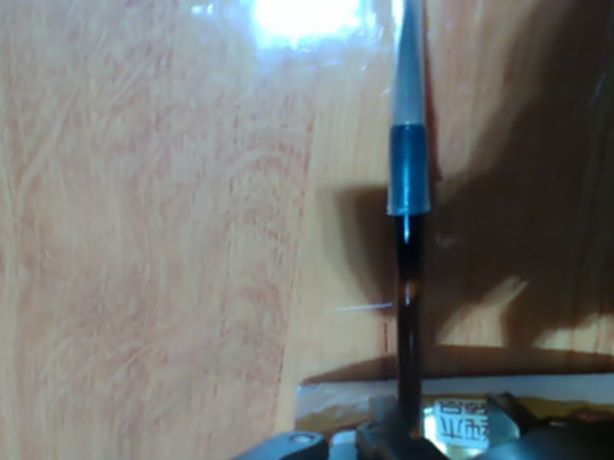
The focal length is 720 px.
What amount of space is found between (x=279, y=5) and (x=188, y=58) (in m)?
0.03

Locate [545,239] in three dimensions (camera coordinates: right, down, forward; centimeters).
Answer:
(7.8, 0.3, 23.4)

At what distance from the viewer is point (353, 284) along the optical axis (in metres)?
0.25

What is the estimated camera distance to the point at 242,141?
23.4 centimetres

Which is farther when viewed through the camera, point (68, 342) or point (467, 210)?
point (68, 342)

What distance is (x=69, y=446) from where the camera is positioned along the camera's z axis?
0.30 m

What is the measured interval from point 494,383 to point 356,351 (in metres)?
0.05

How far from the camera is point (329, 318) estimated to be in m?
0.26

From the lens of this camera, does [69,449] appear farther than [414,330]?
Yes

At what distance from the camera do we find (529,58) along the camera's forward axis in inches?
8.34

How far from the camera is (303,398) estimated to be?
0.851ft

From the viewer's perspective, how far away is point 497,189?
0.23 metres

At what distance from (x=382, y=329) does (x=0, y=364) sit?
0.15 m

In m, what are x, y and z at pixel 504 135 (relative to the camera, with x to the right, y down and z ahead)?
(0.060, -0.029, 0.222)

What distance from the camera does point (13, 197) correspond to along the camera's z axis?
25.5 centimetres

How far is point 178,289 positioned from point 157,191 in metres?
0.04

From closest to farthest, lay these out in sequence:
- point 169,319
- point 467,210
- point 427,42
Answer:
point 427,42 < point 467,210 < point 169,319

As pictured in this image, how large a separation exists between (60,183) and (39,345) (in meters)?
0.07

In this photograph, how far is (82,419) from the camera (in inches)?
11.53

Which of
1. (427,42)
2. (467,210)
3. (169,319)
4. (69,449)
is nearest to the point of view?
(427,42)

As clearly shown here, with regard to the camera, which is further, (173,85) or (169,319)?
(169,319)

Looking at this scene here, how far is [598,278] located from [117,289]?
0.548 ft

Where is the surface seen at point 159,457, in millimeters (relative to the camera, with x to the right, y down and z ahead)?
(-60, 93, 296)
